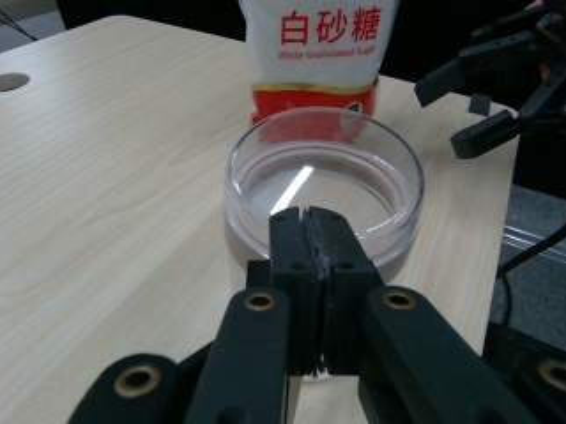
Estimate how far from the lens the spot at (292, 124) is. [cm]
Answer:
About 17.4 centimetres.
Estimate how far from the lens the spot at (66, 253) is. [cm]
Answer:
About 24.8 centimetres.
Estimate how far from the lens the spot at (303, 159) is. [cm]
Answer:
About 17.9 centimetres.
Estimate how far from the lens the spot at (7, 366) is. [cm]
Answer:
About 19.3 centimetres.
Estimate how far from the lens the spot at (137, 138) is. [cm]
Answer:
About 34.8 centimetres.
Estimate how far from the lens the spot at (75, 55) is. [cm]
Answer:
About 47.6 centimetres.
